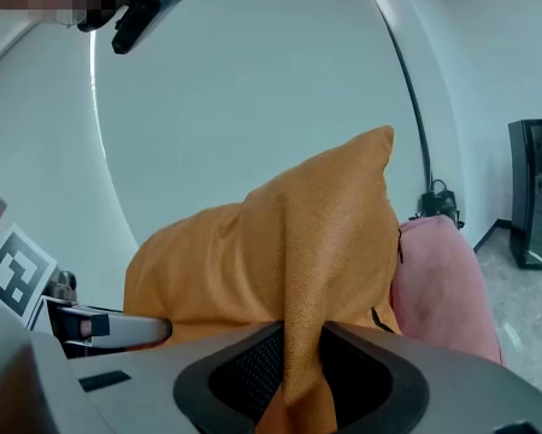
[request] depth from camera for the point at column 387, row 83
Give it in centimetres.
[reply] 84.1
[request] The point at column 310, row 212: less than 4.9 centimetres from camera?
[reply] Nope
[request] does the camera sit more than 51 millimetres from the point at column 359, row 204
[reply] Yep
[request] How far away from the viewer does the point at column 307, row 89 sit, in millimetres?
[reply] 749
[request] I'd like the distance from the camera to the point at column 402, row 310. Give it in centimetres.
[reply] 22.9
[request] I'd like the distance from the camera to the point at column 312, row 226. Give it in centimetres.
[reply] 9.3
